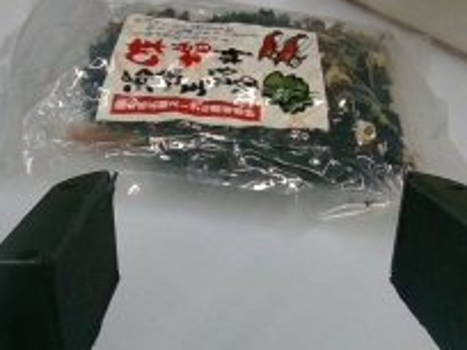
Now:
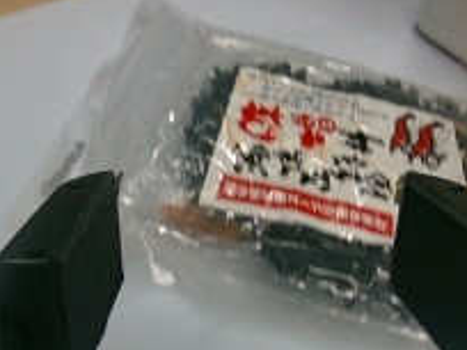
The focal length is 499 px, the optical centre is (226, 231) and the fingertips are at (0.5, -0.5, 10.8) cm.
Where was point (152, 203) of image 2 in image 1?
[55, 125]
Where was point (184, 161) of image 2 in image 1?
[80, 90]
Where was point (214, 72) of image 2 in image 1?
[107, 23]
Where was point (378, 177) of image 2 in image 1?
[247, 79]
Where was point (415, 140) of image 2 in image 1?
[280, 49]
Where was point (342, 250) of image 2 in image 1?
[219, 136]
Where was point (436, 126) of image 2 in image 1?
[300, 38]
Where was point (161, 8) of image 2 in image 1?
out of view
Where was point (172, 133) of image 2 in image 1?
[68, 71]
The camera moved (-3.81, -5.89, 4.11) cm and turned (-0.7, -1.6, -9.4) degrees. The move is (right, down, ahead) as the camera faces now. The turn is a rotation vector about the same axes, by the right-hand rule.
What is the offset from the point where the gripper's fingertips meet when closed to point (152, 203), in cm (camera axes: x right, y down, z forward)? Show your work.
Same point in image 1: (55, 125)
Lens distortion: small
Without the rotation = (55, 125) rotated by (0.7, 1.6, 9.4) degrees = (90, 94)
Disparity in y = 94 - 203 = -109 px
Pixels from centre = 94 - 231 = -137 px
Depth = (focal length * move down - pixels from centre * move ahead) / disparity = (499 * (-5.89) - (-137) * 4.11) / (-109) = (-2939.11 - (-563.07)) / (-109) = -2376.04 / (-109) = 21.8 cm
Right of the camera = (x - centre x) * depth / focal length = (152 - 226) * 21.8 / 499 = -3.2 cm
Down from the camera = (y - centre y) * depth / focal length = (203 - 231) * 21.8 / 499 = -1.2 cm
Offset = (right, down, depth) - fingertips = (-3.2, -1.2, 21.8) - (0.5, -0.5, 10.8) = (-3.7, -0.7, 11.0) cm
Between the fingers? no
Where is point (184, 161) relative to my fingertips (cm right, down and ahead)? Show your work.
Same point in image 1: (80, 90)
Lens distortion: small
Without the rotation = (80, 90) rotated by (0.7, 1.6, 9.4) degrees = (120, 64)
Disparity in y = 64 - 161 = -97 px
Pixels from centre = 64 - 231 = -167 px
Depth = (focal length * move down - pixels from centre * move ahead) / disparity = (499 * (-5.89) - (-167) * 4.11) / (-97) = (-2939.11 - (-686.37)) / (-97) = -2252.74 / (-97) = 23.2 cm
Right of the camera = (x - centre x) * depth / focal length = (184 - 226) * 23.2 / 499 = -2.0 cm
Down from the camera = (y - centre y) * depth / focal length = (161 - 231) * 23.2 / 499 = -3.3 cm
Offset = (right, down, depth) - fingertips = (-2.0, -3.3, 23.2) - (0.5, -0.5, 10.8) = (-2.5, -2.8, 12.4) cm
Between the fingers? no
